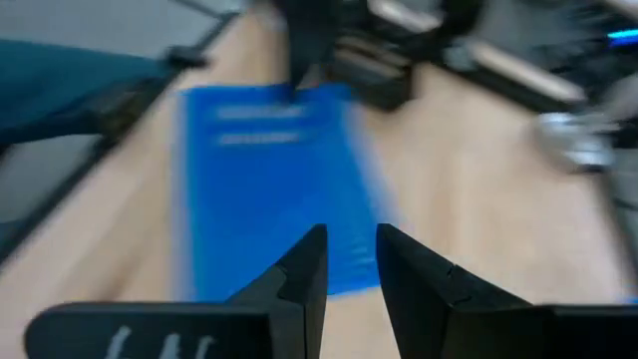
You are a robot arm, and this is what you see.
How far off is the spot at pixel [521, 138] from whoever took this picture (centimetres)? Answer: Roughly 59.7 centimetres from the viewpoint.
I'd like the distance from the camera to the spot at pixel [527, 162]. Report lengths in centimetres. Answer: 56.2 centimetres.
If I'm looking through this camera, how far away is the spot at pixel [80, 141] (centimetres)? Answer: Approximately 34.3 centimetres.
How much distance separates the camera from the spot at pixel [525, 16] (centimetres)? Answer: I'd say 331.7 centimetres.
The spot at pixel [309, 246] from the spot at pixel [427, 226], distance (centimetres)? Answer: About 36.7 centimetres apart.
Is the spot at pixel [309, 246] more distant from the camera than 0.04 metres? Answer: Yes
